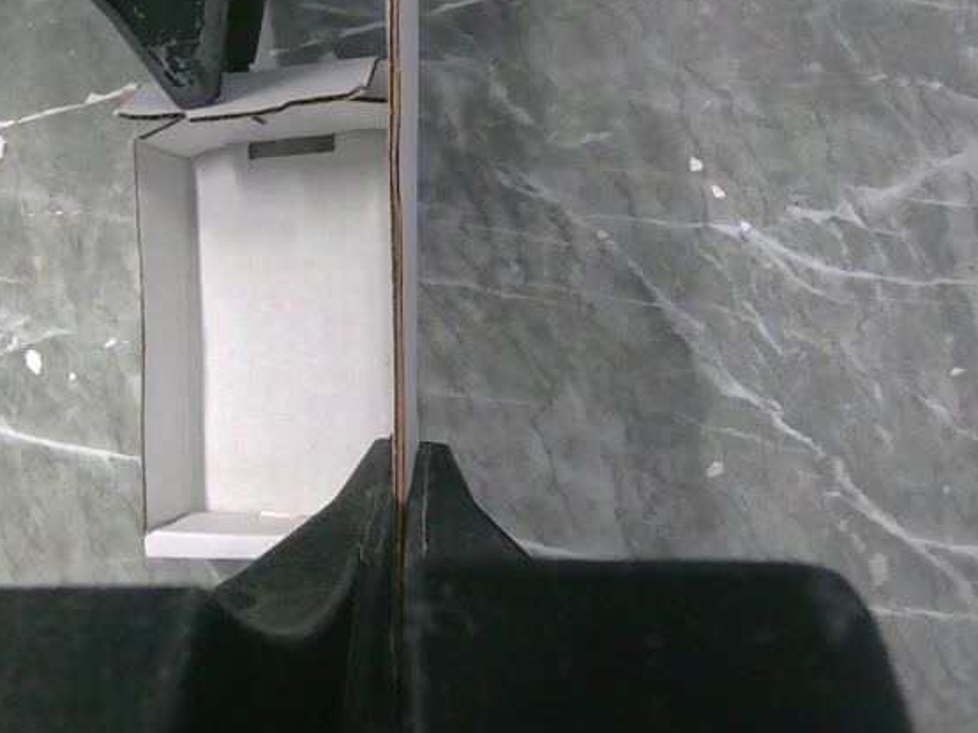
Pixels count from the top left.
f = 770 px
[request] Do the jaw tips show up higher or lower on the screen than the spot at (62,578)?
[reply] higher
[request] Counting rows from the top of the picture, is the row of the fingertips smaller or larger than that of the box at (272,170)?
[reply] larger
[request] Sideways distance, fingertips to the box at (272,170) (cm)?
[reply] left by 5.2 centimeters
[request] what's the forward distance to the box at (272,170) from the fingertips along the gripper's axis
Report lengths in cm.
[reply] roughly 13.0 centimeters
